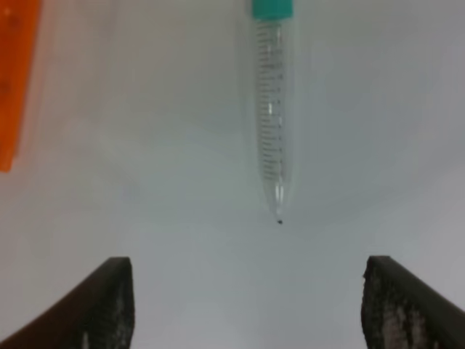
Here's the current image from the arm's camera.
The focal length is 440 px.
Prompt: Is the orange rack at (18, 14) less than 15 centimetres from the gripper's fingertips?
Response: no

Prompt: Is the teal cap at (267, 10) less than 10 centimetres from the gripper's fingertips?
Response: no

